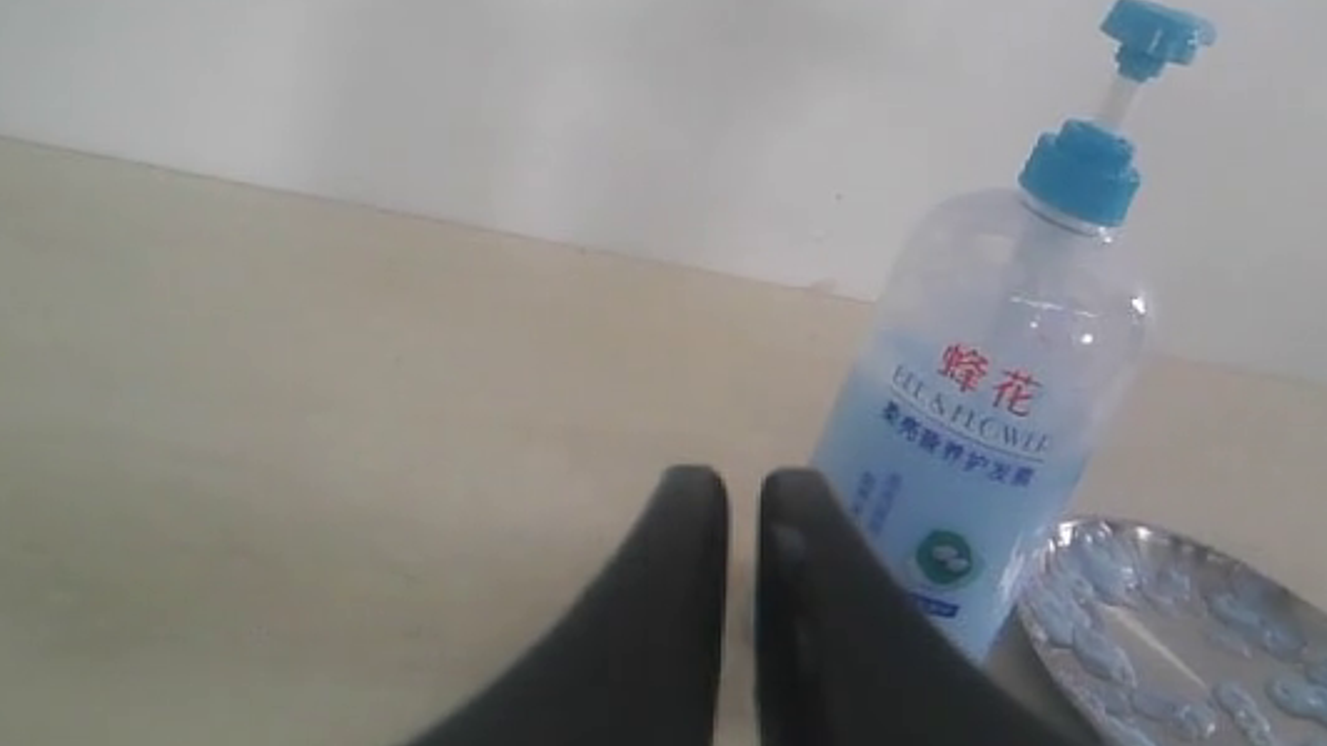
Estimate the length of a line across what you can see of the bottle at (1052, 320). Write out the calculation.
Physical size ≈ 8.0 cm
Edge pixels: (905, 247), (1135, 362)
Size in pixels = √((1135 − 905)² + (362 − 247)²) = 257 px
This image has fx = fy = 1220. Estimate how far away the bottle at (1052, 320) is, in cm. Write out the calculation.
Depth = focal length × physical size / size in pixels = 1220 × 8.0 / 257 = 38.0 cm
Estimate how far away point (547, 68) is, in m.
0.63
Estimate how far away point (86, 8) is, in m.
0.57
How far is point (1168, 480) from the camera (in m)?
0.67
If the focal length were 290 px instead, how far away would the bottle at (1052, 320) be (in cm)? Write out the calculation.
Depth = focal length × physical size / size in pixels = 290 × 8.0 / 257 = 9.0 cm
